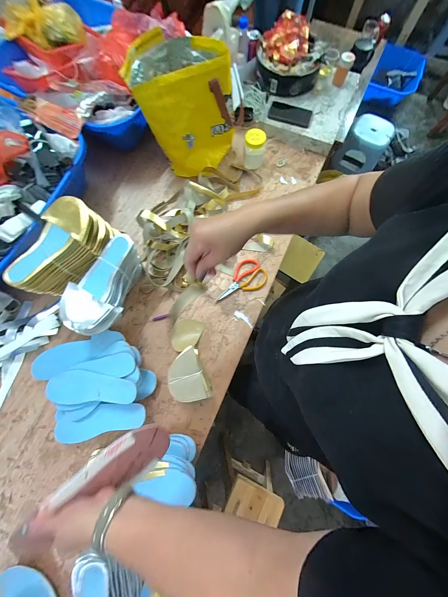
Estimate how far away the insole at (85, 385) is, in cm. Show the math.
Endpoints: (45, 388), (136, 387)
Physical size ≈ 23.9 cm
Size in pixels = √((136 - 45)² + (388 - 387)²) = 91 px
Focal length ≈ 220 px
Depth = focal length · physical size / size in pixels = 220 · 23.9 / 91 = 57.8 cm
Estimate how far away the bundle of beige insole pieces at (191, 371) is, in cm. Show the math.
Endpoints: (185, 348), (203, 400)
Physical size ≈ 15.5 cm
Size in pixels = √((203 - 185)² + (400 - 348)²) = 55 px
Depth = focal length · physical size / size in pixels = 220 · 15.5 / 55 = 62.0 cm
